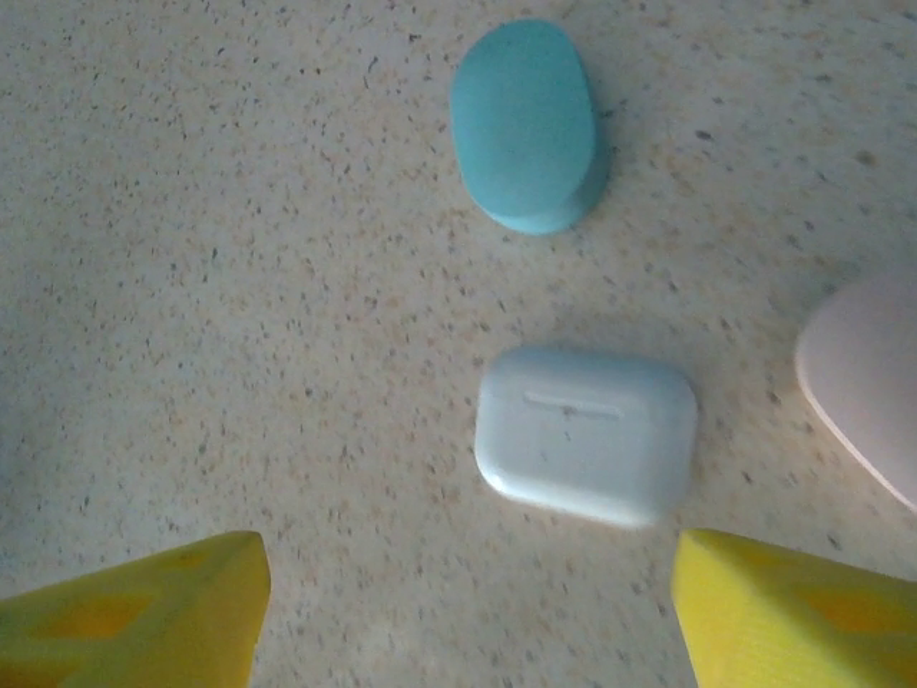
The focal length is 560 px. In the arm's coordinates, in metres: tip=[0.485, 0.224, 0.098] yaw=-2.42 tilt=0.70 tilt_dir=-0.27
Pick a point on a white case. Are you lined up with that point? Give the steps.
White case: pixel (585, 435)
Going straight down, the gripper lands at: (566, 503)
Offset right in the picture ≈ 0.007 m
Offset up in the picture ≈ 0.018 m
Picture right, in the arm's axes = (cos(yaw), sin(yaw)) = (cos(-2.42), sin(-2.42)) = (-0.751, -0.661)
Picture up, in the arm's axes = (-sin(yaw), cos(yaw)) = (0.661, -0.751)
Move = offset right × picture right + offset up × picture up = 0.007 × (-0.751, -0.661) + 0.018 × (0.661, -0.751) = (0.007, -0.018) m
Goal = tip + move = (0.485, 0.224) + (0.007, -0.018) = (0.492, 0.206) m
Distance to move = √(0.007² + (-0.018)²) = 0.019 m
Lined up (within 0.02 m)? 0.019 < 0.02, so yes
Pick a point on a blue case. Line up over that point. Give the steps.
Blue case: pixel (523, 122)
Going straight down, the gripper lands at: (566, 503)
Offset right in the picture ≈ -0.005 m
Offset up in the picture ≈ 0.103 m
Picture right, in the arm's axes = (cos(yaw), sin(yaw)) = (cos(-2.42), sin(-2.42)) = (-0.751, -0.661)
Picture up, in the arm's axes = (-sin(yaw), cos(yaw)) = (0.661, -0.751)
Move = offset right × picture right + offset up × picture up = -0.005 × (-0.751, -0.661) + 0.103 × (0.661, -0.751) = (0.072, -0.074) m
Goal = tip + move = (0.485, 0.224) + (0.072, -0.074) = (0.557, 0.150) m
Distance to move = √(0.072² + (-0.074)²) = 0.103 m
Lined up already (within 0.02 m)? 0.103 ≥ 0.02, so no
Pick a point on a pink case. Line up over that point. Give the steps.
Pink case: pixel (867, 394)
Going straight down, the gripper lands at: (566, 503)
Offset right in the picture ≈ 0.068 m
Offset up in the picture ≈ 0.027 m
Picture right, in the arm's axes = (cos(yaw), sin(yaw)) = (cos(-2.42), sin(-2.42)) = (-0.751, -0.661)
Picture up, in the arm's axes = (-sin(yaw), cos(yaw)) = (0.661, -0.751)
Move = offset right × picture right + offset up × picture up = 0.068 × (-0.751, -0.661) + 0.027 × (0.661, -0.751) = (-0.033, -0.065) m
Goal = tip + move = (0.485, 0.224) + (-0.033, -0.065) = (0.452, 0.159) m
Distance to move = √((-0.033)² + (-0.065)²) = 0.073 m
Lined up already (within 0.02 m)? 0.073 ≥ 0.02, so no
